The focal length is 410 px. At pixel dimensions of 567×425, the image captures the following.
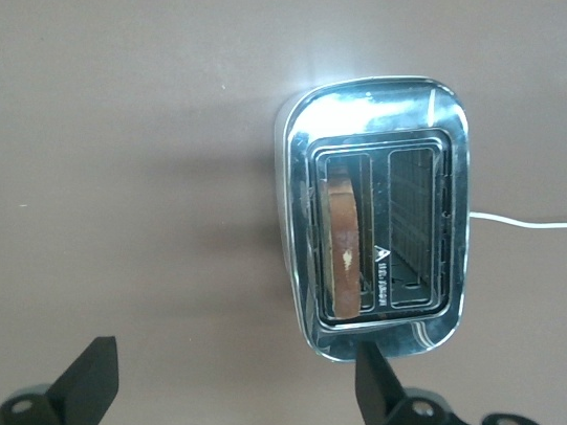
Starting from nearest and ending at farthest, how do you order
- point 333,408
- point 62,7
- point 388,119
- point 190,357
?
point 388,119 < point 62,7 < point 190,357 < point 333,408

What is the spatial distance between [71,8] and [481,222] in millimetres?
577

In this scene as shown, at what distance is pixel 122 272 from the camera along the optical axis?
1.739ft

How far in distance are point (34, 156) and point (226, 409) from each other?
17.22 inches

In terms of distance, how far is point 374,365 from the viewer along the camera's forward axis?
13.2cm

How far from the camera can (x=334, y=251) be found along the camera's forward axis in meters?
0.29

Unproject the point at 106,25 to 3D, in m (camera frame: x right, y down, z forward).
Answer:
(-0.206, -0.218, 0.455)

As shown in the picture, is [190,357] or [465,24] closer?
[465,24]

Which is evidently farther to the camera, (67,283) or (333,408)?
(333,408)

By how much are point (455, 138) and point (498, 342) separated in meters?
0.41

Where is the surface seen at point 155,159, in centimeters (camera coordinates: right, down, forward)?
(-15.9, -6.6, 49.7)

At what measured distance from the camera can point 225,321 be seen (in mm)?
560

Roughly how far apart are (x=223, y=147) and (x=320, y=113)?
209mm

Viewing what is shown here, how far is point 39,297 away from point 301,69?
17.84 inches

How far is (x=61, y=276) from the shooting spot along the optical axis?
525 mm

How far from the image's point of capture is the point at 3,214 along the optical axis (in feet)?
1.63

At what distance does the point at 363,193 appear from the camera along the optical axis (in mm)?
344

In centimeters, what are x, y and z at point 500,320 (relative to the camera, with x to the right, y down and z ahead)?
(31.1, 15.5, 59.4)

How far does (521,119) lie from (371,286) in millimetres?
332

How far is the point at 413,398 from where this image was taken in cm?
11.2

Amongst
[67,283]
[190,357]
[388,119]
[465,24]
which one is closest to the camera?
[388,119]

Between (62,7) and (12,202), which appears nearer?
(62,7)

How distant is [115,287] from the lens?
53.4cm
